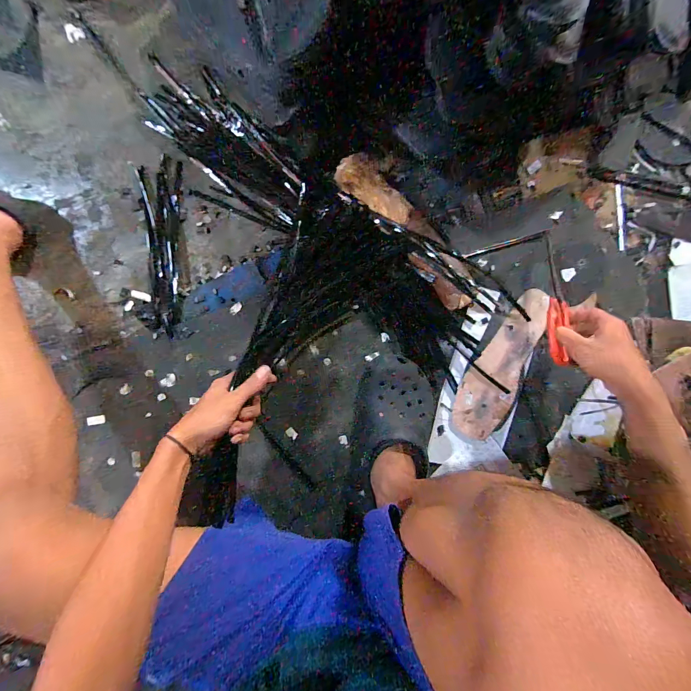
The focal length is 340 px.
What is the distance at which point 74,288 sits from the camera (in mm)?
496

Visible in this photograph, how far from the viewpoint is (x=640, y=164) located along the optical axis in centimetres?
55.9

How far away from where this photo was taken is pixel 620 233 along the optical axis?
1.869 ft

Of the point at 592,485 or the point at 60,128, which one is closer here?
the point at 60,128

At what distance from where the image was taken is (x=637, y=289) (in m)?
0.574

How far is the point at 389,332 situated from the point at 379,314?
33 millimetres

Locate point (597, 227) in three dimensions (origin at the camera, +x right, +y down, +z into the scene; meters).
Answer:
(0.426, -0.199, 0.568)

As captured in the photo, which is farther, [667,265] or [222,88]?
[667,265]

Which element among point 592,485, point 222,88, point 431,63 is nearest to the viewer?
point 431,63

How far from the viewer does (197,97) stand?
1.563ft

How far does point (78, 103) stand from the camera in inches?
18.72

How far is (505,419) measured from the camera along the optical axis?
0.549 m

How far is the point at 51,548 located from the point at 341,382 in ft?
1.290

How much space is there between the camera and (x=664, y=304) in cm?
58.0

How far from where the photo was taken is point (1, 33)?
0.456 meters

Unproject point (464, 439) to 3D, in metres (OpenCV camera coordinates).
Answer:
(0.197, 0.156, 0.555)

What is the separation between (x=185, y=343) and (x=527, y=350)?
0.532 m

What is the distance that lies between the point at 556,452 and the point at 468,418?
0.516 feet

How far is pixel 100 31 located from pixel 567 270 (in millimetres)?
769

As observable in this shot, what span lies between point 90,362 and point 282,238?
13.52 inches

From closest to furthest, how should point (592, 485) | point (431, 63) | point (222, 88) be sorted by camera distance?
point (431, 63) < point (222, 88) < point (592, 485)

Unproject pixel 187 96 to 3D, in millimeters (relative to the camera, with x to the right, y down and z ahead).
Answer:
(-224, -353, 476)
